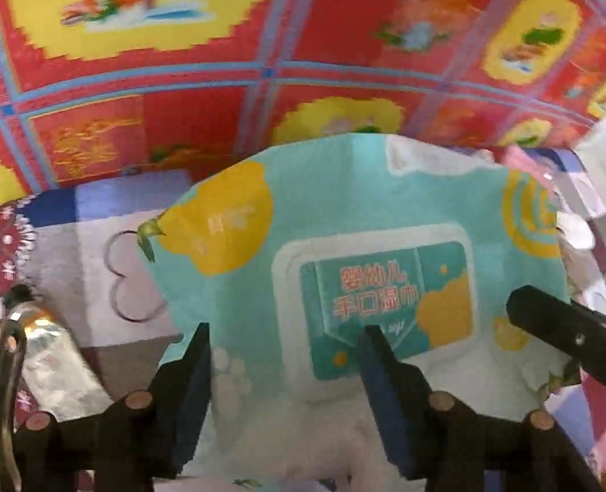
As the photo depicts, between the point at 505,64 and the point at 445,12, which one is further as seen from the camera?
the point at 505,64

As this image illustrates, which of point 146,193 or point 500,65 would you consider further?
point 500,65

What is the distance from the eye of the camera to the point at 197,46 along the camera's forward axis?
6.50 inches

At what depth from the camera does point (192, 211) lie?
0.396 feet

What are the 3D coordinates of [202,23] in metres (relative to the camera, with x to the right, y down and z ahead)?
(-0.052, -0.117, 0.153)

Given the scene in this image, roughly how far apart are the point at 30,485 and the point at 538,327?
0.572 feet

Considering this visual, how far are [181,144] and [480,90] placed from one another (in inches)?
10.55

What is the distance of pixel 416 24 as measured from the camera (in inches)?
7.74

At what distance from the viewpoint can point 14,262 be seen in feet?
0.497

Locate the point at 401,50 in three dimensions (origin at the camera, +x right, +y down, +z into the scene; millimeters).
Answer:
(72, -138, 215)

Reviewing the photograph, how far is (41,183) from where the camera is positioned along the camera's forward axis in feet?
0.625

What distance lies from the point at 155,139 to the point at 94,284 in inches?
4.11

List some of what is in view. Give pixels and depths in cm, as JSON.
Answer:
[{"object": "teal-and-yellow soft plastic wet-wipe pack", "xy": [357, 263], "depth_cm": 12.9}]

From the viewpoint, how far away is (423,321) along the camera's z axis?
13.4 cm

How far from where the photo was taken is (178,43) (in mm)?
159

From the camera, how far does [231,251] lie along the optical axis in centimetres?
11.7

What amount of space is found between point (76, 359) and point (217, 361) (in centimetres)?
9.7

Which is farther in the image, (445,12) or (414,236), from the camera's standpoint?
(445,12)
